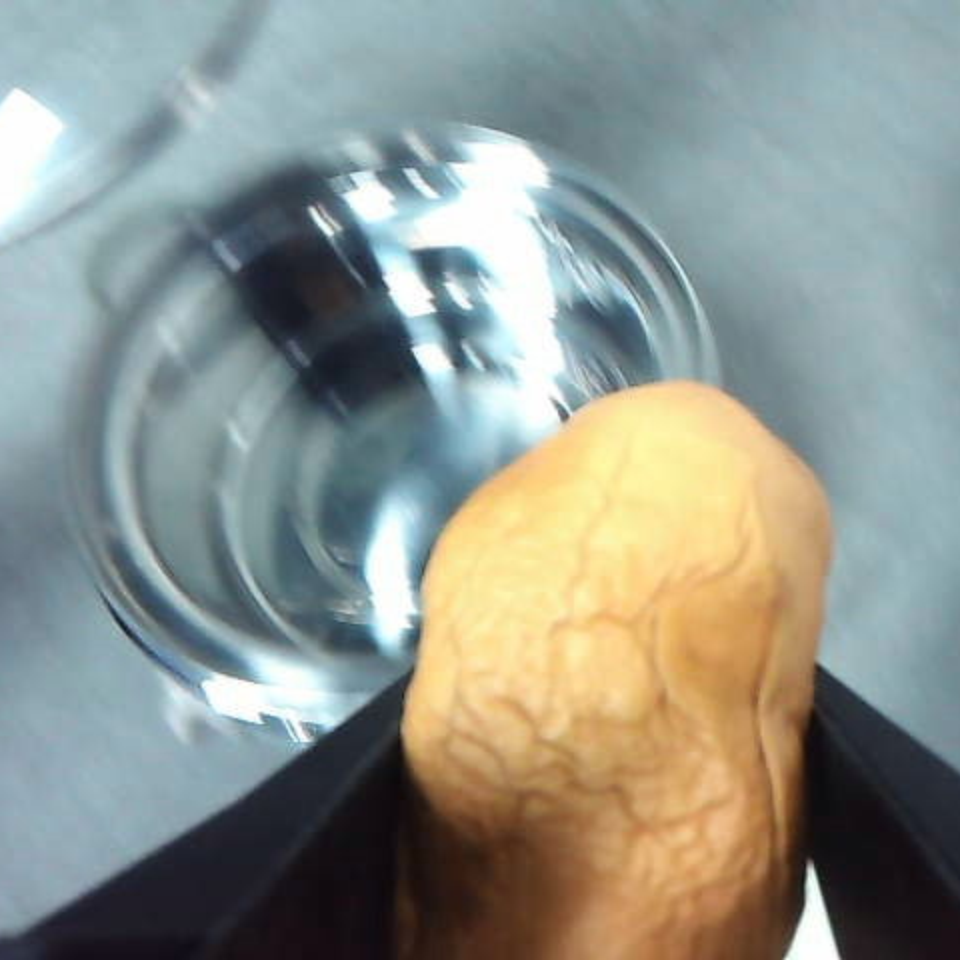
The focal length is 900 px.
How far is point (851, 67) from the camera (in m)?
0.559
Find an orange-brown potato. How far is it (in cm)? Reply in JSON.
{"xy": [611, 699], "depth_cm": 9.2}
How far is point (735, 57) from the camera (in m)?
0.564
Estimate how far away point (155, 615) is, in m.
0.312
